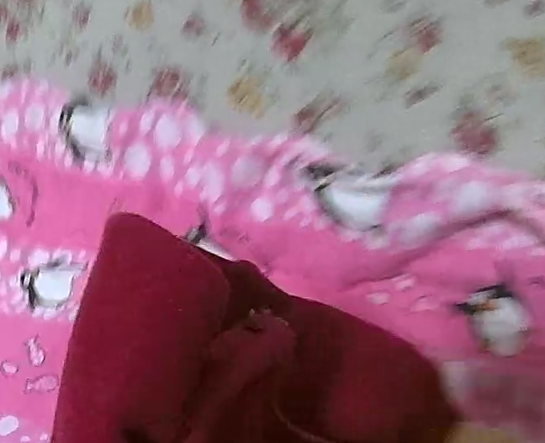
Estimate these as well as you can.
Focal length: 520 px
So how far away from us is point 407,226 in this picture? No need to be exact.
About 263 millimeters.
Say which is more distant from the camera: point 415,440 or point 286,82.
Point 286,82.
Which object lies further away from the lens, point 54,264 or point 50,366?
Point 54,264.
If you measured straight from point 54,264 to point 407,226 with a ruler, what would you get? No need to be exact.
About 252 millimeters.
